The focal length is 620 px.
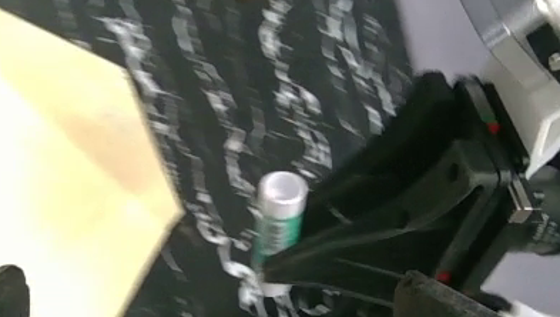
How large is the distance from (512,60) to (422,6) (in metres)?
0.56

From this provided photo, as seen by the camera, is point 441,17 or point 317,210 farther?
point 441,17

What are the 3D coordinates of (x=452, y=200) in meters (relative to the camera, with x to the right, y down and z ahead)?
(0.069, 0.017, 0.255)

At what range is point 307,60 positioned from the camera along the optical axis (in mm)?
608

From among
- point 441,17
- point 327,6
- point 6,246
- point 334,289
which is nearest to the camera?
point 334,289

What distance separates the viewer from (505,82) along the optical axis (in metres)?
0.26

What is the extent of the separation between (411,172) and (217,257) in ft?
0.81

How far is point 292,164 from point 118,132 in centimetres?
20.2

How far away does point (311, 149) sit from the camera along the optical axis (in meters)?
0.61

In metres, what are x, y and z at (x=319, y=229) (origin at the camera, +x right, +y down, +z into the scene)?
(0.019, 0.035, 0.308)

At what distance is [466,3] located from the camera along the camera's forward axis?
0.780ft

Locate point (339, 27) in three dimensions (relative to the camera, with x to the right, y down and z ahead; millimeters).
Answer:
(60, -133, 655)

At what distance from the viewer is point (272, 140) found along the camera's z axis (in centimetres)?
56.3

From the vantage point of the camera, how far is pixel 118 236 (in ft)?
1.39

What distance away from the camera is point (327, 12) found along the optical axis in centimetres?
63.7

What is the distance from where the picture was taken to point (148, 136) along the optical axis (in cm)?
43.6

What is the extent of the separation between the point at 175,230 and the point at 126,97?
11.2 centimetres

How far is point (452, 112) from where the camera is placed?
0.913 feet

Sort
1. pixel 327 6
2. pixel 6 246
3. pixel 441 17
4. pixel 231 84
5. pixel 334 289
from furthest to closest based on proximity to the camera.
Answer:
pixel 441 17, pixel 327 6, pixel 231 84, pixel 6 246, pixel 334 289

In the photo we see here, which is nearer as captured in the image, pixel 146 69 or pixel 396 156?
pixel 396 156

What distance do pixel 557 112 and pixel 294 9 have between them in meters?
0.39

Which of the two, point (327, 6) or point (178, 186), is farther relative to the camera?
point (327, 6)

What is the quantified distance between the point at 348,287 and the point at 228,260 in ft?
0.69
